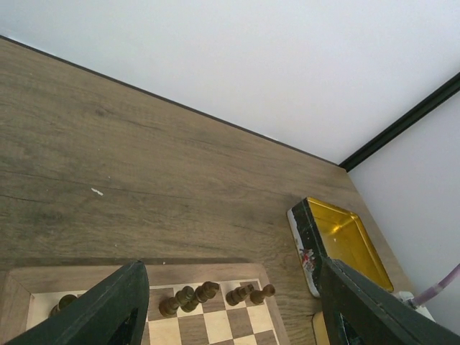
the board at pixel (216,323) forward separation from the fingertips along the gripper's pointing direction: 134 mm.
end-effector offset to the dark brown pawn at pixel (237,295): Right: 4 mm, down: 182 mm and forward: 156 mm.
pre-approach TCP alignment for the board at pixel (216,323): Left: 18 mm and down: 200 mm.
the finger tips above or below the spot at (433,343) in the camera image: Above.
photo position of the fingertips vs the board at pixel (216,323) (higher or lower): Higher.
